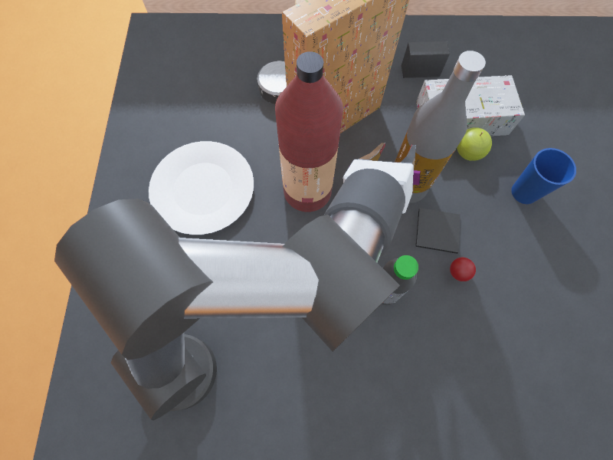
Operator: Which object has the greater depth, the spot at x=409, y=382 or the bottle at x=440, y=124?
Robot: the spot at x=409, y=382
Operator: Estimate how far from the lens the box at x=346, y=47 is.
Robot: 22.4 in
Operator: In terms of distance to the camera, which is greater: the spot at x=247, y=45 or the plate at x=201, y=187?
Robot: the spot at x=247, y=45
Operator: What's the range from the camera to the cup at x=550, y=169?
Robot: 27.0 in
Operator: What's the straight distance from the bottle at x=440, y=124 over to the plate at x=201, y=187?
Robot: 16.7 in
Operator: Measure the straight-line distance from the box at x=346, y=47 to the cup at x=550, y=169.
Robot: 16.2 in
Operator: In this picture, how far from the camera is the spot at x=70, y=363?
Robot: 24.4 in
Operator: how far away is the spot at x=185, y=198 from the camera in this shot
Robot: 28.3 in
